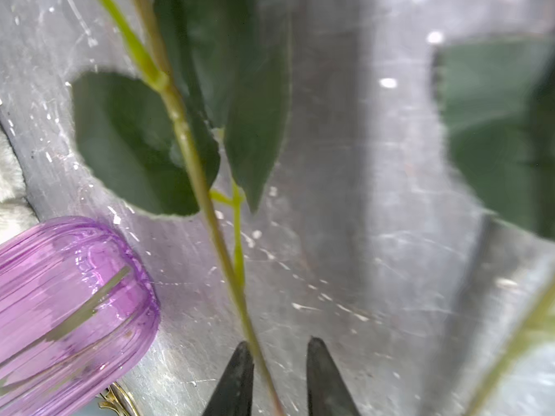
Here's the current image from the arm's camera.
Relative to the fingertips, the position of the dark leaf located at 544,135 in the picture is higher.
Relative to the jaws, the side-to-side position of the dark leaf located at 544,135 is 5.0 centimetres right.
